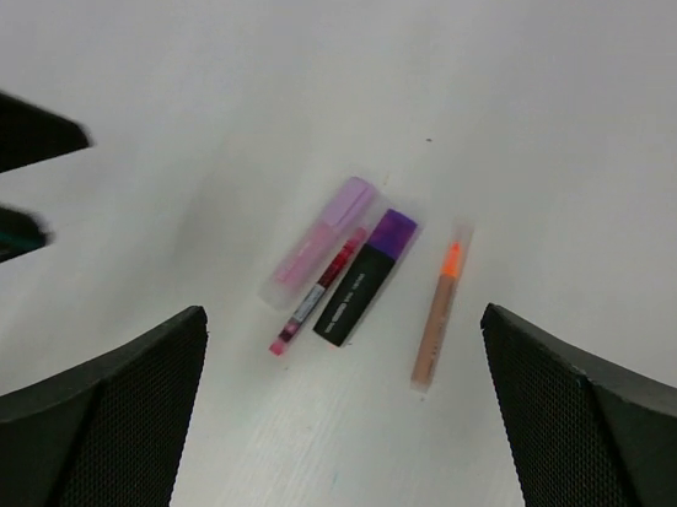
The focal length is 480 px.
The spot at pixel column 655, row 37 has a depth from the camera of 0.363 metres.
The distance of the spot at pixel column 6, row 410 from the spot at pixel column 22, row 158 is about 0.218 metres.
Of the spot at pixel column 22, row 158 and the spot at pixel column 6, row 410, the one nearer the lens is the spot at pixel column 6, row 410.
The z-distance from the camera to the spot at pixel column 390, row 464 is 0.308 metres.
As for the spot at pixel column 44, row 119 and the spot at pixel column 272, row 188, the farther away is the spot at pixel column 272, row 188.
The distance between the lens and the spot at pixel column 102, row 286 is 0.398 metres.
